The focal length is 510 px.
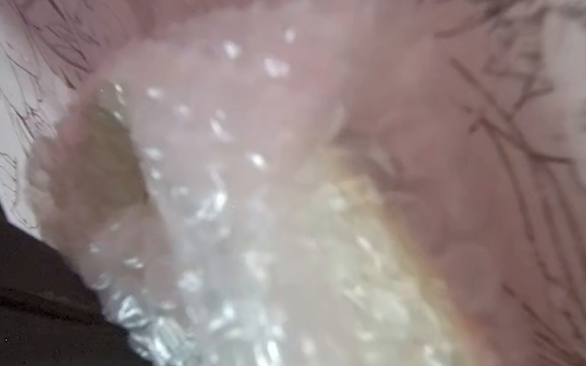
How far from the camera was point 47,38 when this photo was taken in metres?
0.182

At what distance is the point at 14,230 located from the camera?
12.0 centimetres

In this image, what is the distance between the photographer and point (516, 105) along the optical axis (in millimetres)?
68

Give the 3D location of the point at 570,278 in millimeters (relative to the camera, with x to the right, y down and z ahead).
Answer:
(41, 13, 69)

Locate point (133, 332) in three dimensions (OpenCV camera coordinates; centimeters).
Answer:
(-3.2, 2.9, 10.8)

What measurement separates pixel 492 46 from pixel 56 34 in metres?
0.148

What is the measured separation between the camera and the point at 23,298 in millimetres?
106

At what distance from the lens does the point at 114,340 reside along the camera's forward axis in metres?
0.107

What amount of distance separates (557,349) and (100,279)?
0.090 meters

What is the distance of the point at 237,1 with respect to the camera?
105 mm

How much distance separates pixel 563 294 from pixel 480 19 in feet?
0.129

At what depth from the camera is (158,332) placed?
0.344 feet

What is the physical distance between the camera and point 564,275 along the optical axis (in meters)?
0.069

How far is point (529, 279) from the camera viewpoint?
0.074 meters

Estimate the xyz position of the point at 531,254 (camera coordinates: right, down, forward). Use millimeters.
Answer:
(36, 10, 72)
